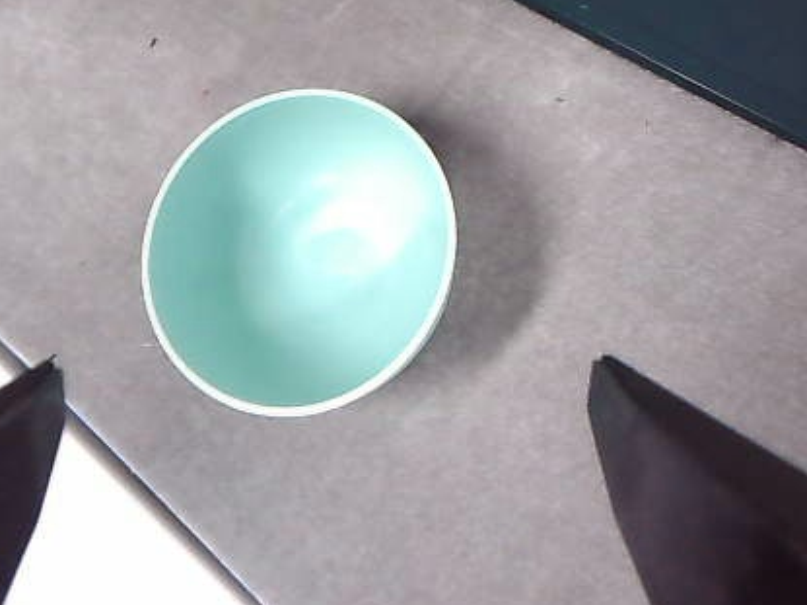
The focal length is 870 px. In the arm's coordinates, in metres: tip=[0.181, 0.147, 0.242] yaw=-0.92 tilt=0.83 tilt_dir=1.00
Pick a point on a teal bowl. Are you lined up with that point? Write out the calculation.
Teal bowl: pixel (298, 253)
Going straight down, the gripper lands at: (542, 485)
Error right in the image ≈ -0.089 m
Error up in the image ≈ 0.091 m
Image right, in the arm's axes = (cos(yaw), sin(yaw)) = (cos(-0.92), sin(-0.92)) = (0.606, -0.796)
Image up, in the arm's axes = (-sin(yaw), cos(yaw)) = (0.796, 0.606)
Move = error right * image right + error up * image up = -0.089 * (0.606, -0.796) + 0.091 * (0.796, 0.606) = (0.019, 0.126) m
Goal = tip + move = (0.181, 0.147) + (0.019, 0.126) = (0.200, 0.273) m
Distance to move = sqrt(0.019^2 + 0.126^2) = 0.127 m
Lined up (within 0.02 m)? 0.127 >= 0.02, so no
